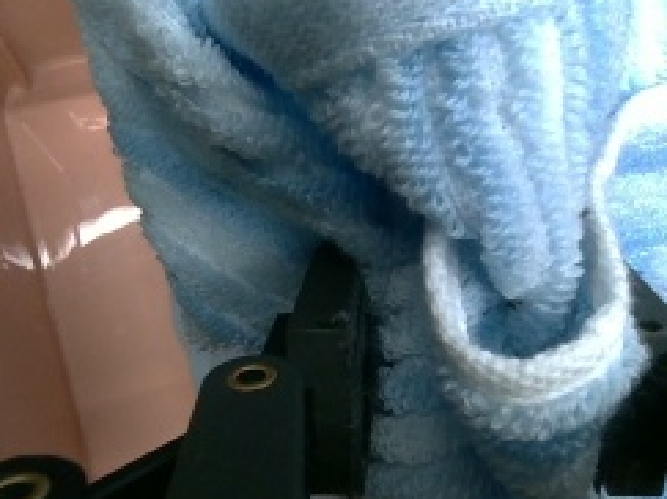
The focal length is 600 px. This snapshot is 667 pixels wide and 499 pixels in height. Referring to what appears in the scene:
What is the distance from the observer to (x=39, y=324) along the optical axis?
23.1cm

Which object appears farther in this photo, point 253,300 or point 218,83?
point 253,300

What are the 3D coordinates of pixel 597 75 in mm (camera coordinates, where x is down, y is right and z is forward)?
(-23, 35, 75)

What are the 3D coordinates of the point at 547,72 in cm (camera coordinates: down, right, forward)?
(-2.1, 2.5, 6.8)

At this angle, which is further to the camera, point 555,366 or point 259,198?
point 259,198

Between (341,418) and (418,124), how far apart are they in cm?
3.8

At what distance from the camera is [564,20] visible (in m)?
0.07

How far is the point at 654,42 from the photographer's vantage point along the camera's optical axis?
8.7cm

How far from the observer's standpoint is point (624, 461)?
0.242 feet

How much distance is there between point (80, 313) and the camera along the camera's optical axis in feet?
0.81

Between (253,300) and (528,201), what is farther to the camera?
(253,300)

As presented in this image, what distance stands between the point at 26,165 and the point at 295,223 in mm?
209

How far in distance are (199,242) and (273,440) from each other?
0.05 m

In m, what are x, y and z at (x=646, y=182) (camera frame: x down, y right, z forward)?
(-0.011, 0.051, 0.091)

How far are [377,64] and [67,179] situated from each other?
228 millimetres

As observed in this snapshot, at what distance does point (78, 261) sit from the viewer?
254 mm

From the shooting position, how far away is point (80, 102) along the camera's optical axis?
276mm

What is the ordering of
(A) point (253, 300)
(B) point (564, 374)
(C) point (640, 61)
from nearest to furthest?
(B) point (564, 374), (C) point (640, 61), (A) point (253, 300)

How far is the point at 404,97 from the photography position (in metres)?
0.07

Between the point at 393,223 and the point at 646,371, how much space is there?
39 mm

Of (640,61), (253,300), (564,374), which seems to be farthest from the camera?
(253,300)

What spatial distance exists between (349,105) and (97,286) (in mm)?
207

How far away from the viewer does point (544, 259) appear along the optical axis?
0.07 m
